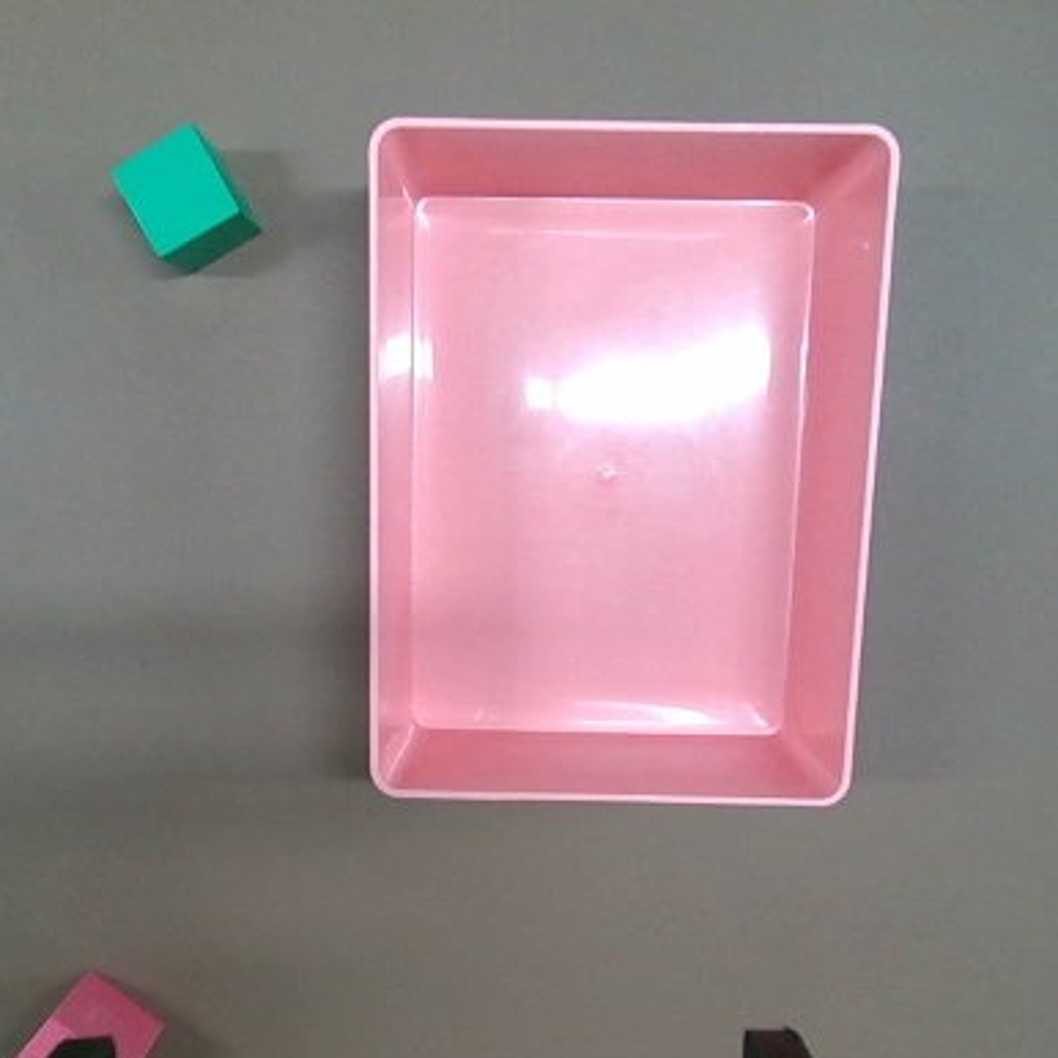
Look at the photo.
### Give your best guess for how wide the green cube @ <195, 217> is.
(A) 0.052m
(B) 0.092m
A

### In this image, which is closer: the green cube @ <195, 217> or the pink cube @ <97, 1012>?
(A) the pink cube
(B) the green cube
B

### What distance separates the green cube @ <195, 217> from the pink cube @ <97, 1012>?
(A) 0.306m
(B) 1.052m
(C) 0.462m
(D) 0.697m
C

